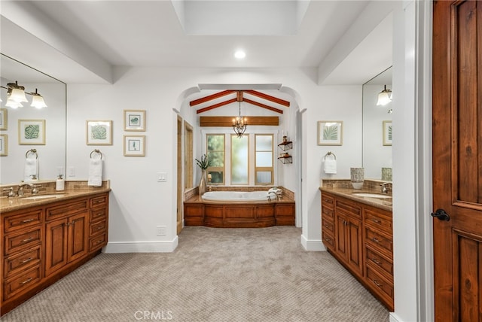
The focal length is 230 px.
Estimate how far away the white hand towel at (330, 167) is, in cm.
324.6
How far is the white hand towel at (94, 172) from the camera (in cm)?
312.3
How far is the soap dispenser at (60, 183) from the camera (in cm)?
298.3
